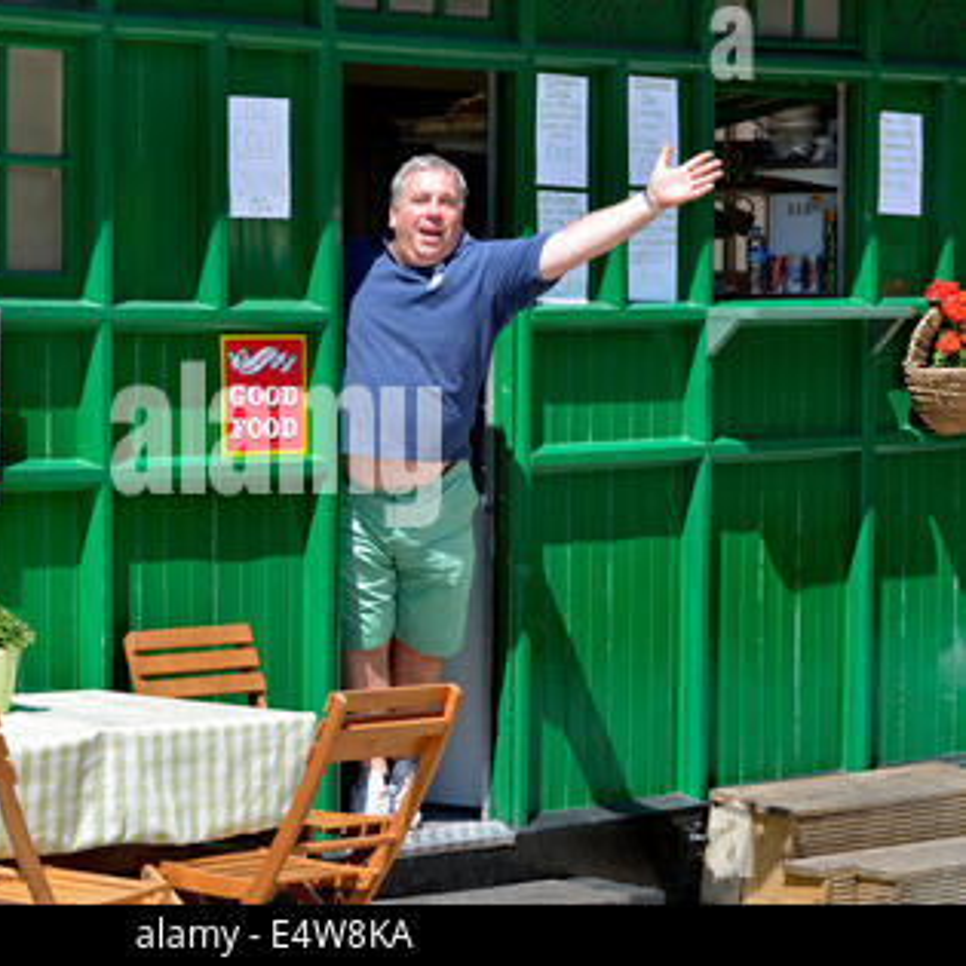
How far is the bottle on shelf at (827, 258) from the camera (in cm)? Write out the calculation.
Opposite edges: (830, 210), (827, 295)
Real span: about 32.6 cm
Span in the image = sqrt((830 - 827)^2 + (295 - 210)^2) = 85 px
Focal length: about 4610 px
Distance from the camera = focal length * real span / span in the image = 4610 * 32.6 / 85 = 1768.1 cm
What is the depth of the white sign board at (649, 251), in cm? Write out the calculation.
Opposite edges: (668, 210), (668, 303)
Real span: about 33.3 cm
Span in the image = 303 - 210 = 93 px
Distance from the camera = focal length * real span / span in the image = 4610 * 33.3 / 93 = 1650.7 cm
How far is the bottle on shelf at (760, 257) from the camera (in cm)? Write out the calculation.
Opposite edges: (758, 227), (758, 295)
Real span: about 25.9 cm
Span in the image = 295 - 227 = 68 px
Distance from the camera = focal length * real span / span in the image = 4610 * 25.9 / 68 = 1755.9 cm
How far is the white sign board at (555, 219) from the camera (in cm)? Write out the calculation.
Opposite edges: (562, 190), (562, 304)
Real span: about 39.5 cm
Span in the image = 304 - 190 = 114 px
Distance from the camera = focal length * real span / span in the image = 4610 * 39.5 / 114 = 1597.3 cm
